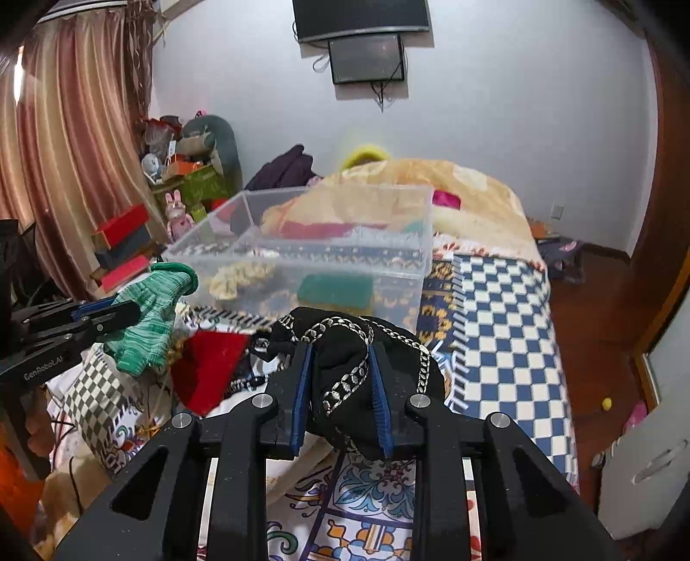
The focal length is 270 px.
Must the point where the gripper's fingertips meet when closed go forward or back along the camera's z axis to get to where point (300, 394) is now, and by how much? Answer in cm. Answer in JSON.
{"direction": "back", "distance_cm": 4.9}

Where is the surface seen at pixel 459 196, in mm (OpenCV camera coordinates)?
(353, -261, 685)

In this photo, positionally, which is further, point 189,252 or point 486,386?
point 189,252

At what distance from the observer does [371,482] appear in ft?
0.43

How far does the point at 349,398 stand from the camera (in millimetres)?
104

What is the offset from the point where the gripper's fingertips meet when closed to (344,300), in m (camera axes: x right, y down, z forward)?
(0.005, -0.026, 0.072)

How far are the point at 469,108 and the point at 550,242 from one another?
2.774 feet

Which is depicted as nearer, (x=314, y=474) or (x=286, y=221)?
(x=314, y=474)

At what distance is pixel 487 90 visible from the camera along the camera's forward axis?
3.228ft

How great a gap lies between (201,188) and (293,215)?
1.46 m

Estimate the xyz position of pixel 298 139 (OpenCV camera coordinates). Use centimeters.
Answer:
(-24.3, -92.8, 149.7)

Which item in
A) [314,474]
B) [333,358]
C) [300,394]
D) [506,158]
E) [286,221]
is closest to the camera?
[300,394]

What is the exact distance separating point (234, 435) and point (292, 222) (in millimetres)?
321

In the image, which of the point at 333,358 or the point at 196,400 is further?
the point at 196,400

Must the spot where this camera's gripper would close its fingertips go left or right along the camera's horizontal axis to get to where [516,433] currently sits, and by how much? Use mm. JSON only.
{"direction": "right", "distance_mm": 49}

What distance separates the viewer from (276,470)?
11.1 centimetres

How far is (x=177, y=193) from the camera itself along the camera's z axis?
0.99 metres

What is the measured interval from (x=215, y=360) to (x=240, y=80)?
1866 millimetres

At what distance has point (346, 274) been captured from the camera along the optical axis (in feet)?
0.59

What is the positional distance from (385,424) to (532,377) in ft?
0.56

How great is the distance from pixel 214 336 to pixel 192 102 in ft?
6.89

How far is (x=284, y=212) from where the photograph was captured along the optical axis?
346 mm

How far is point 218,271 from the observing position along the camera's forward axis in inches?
8.80

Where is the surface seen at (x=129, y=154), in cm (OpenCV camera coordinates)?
(-143.4, -91.0, 125.2)

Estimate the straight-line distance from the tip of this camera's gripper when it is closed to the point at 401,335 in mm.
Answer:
35

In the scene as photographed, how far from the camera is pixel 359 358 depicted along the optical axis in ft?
0.36

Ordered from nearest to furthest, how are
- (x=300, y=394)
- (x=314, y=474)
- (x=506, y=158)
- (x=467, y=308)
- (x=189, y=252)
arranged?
(x=300, y=394), (x=314, y=474), (x=467, y=308), (x=189, y=252), (x=506, y=158)
